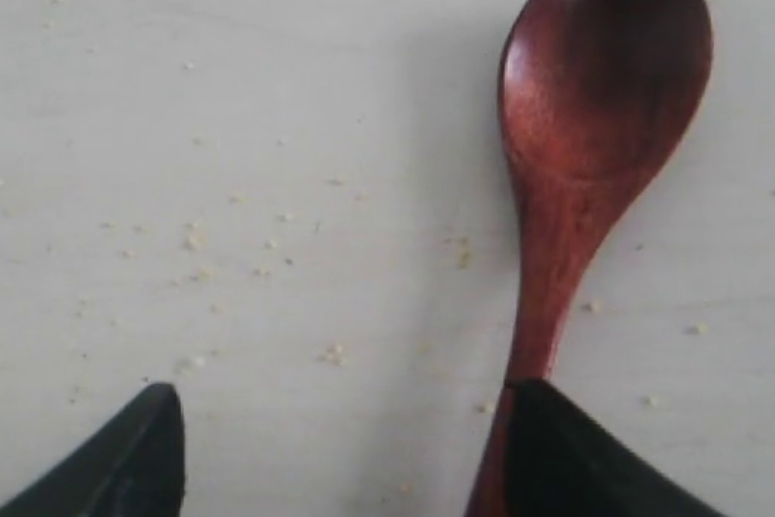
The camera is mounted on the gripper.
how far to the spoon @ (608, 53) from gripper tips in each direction 2.3 in right, then 2.1 in up, then 2.5 in forward.
